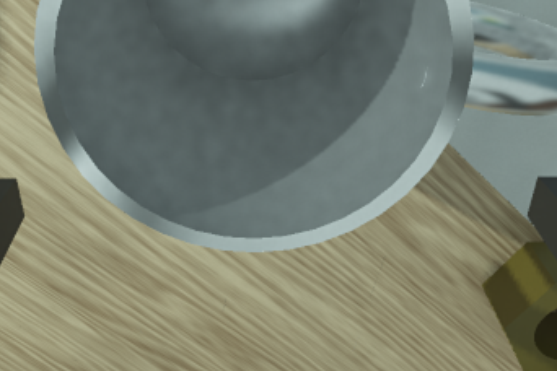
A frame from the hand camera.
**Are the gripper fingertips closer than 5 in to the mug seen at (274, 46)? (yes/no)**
Yes.

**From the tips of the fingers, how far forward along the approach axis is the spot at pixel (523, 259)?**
6.2 cm in the pointing direction.

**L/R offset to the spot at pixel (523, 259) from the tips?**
Something like 8.7 cm right.

